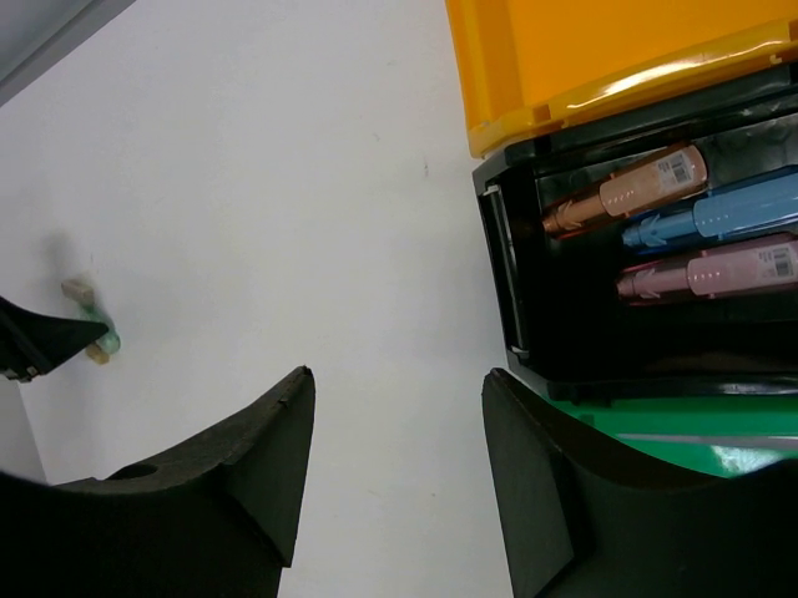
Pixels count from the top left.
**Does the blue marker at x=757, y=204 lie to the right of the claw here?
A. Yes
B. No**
A.

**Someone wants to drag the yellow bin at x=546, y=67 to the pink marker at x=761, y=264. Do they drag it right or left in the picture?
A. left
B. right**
B.

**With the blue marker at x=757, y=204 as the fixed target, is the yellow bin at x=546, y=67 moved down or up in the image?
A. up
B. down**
B.

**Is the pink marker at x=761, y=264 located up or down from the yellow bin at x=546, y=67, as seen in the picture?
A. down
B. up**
A.

